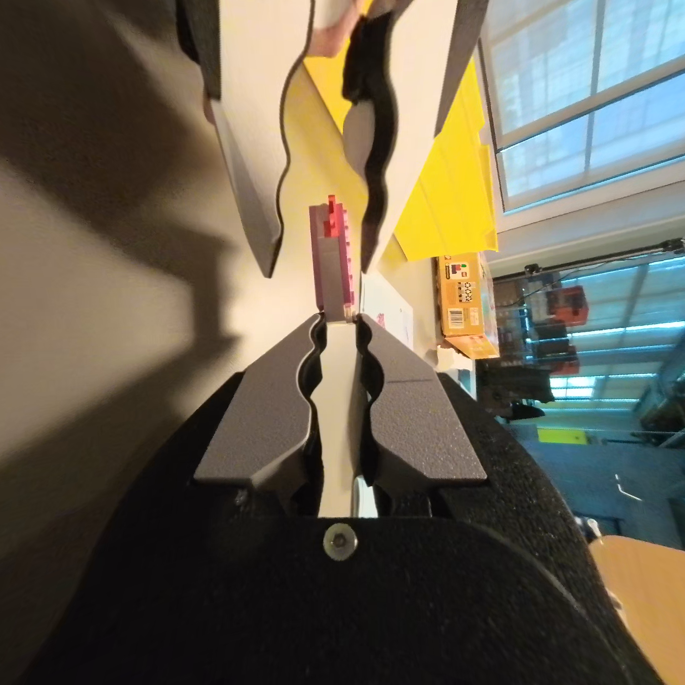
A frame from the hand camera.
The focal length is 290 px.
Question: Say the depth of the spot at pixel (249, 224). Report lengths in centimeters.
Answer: 11.6 cm, roughly.

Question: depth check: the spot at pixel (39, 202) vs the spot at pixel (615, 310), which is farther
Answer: The spot at pixel (615, 310).

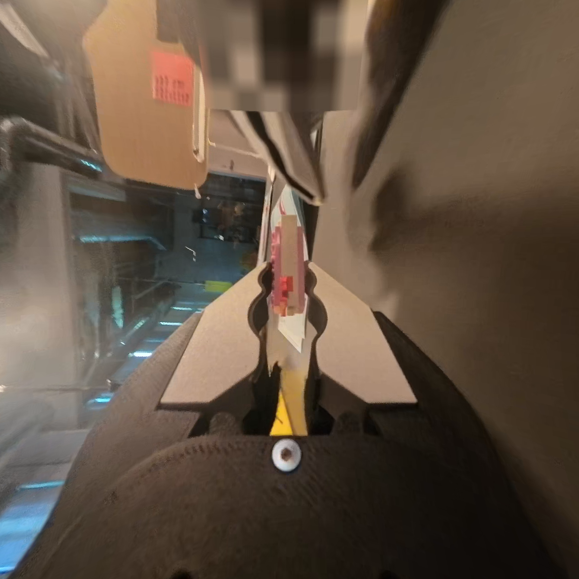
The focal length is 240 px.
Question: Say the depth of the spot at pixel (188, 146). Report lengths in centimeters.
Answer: 50.9 cm, roughly.

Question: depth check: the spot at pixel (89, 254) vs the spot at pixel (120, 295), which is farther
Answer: The spot at pixel (120, 295).

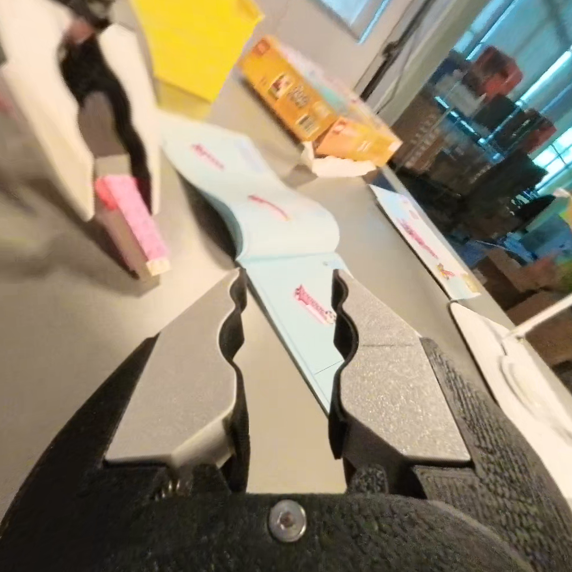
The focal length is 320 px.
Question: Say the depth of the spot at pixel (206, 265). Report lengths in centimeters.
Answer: 22.4 cm, roughly.

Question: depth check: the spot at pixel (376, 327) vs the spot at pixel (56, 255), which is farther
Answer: The spot at pixel (56, 255).

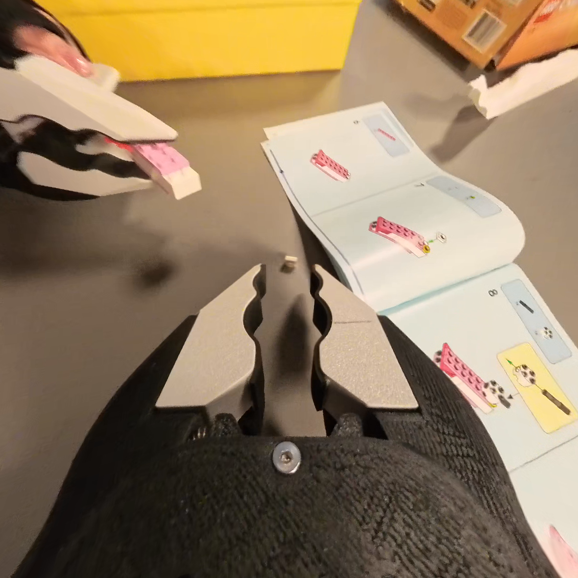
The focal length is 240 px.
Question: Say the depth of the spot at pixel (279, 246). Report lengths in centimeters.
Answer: 17.8 cm, roughly.

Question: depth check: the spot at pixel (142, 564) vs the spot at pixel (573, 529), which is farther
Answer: The spot at pixel (573, 529).

